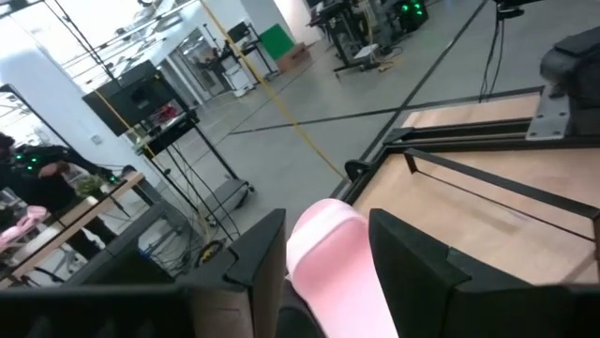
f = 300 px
Q1. Give me the range from the camera to point 304,122.
Options: 12.5 ft | 51.1 ft | 103.3 ft | 25.2 ft
A1. 12.5 ft

Q2. How far into the scene is point 478,119, counting from the camera?
Options: 4.1 ft | 2.1 ft | 1.1 ft
A2. 2.1 ft

Q3. Check whether the distance from the camera to point 39,43 exceeds 7.3 ft.
Options: No | Yes
A3. Yes

Q4. What's the spatial distance between point 39,43 and point 238,30?
Options: 10.7 ft | 4.9 ft | 7.2 ft
A4. 10.7 ft

